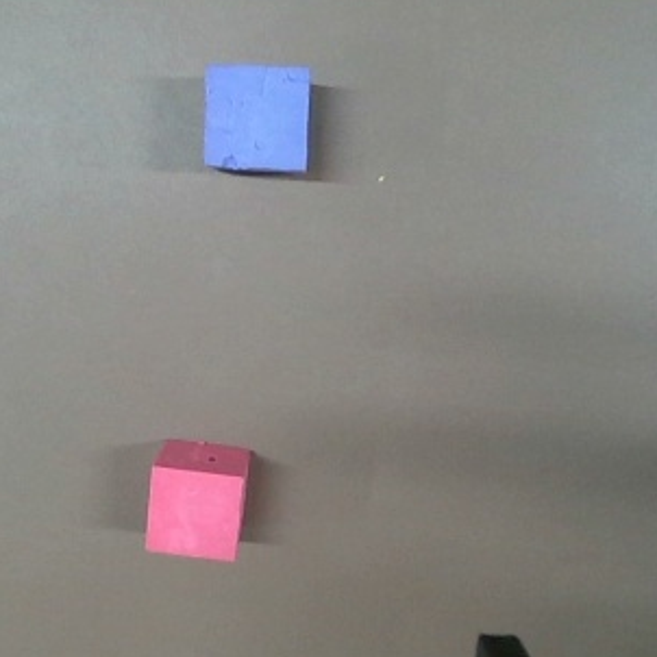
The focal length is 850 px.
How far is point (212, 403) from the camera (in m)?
0.589
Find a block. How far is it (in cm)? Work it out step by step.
Pixel: (257, 103)
Endpoints: (255, 171), (259, 67)
Apparent span = sqrt((259 - 255)^2 + (171 - 67)^2) = 104 px
Actual span: about 6.0 cm
Depth = focal length * actual span / apparent span = 850 * 6.0 / 104 = 49.0 cm
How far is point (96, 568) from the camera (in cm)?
61.7
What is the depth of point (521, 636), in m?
0.619
